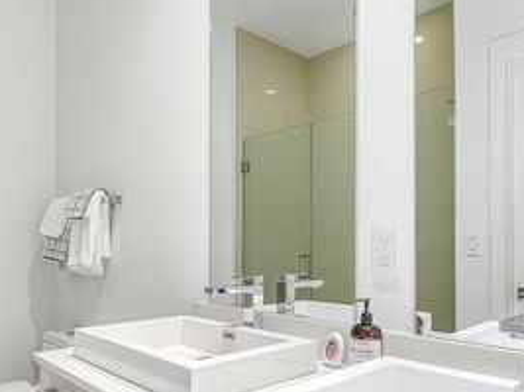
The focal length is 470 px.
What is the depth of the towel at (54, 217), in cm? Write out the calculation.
Edges: (64, 196), (47, 237)
True span ≈ 21.6 cm
Apparent span = √((64 - 47)² + (237 - 196)²) = 44 px
Distance = focal length × true span / apparent span = 470 × 21.6 / 44 = 230.7 cm
